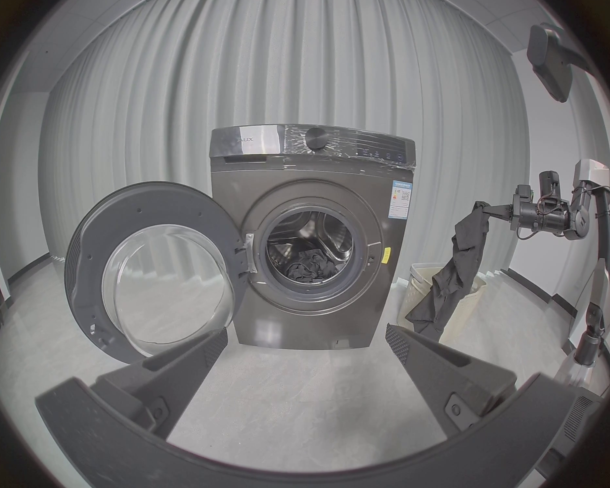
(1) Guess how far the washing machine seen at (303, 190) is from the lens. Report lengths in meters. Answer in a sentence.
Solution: The camera is separated from the washing machine seen at (303, 190) by 0.457 meters.
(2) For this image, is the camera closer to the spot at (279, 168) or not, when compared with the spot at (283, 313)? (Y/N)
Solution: Y
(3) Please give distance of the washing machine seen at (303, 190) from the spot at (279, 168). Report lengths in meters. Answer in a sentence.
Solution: The segment joining the washing machine seen at (303, 190) and the spot at (279, 168) has a length of 0.090 meters.
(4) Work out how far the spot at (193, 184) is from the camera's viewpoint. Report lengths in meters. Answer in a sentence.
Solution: Measured from the camera, the spot at (193, 184) is 0.922 meters away.
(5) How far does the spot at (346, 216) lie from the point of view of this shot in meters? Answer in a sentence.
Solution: The camera is separated from the spot at (346, 216) by 0.479 meters.
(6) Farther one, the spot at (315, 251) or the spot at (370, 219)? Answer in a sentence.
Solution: Given the spot at (315, 251) and the spot at (370, 219), the farther one from the lens is the spot at (315, 251).
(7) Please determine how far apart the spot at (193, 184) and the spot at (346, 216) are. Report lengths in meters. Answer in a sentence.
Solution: The direct distance between the spot at (193, 184) and the spot at (346, 216) works out to 0.988 meters.
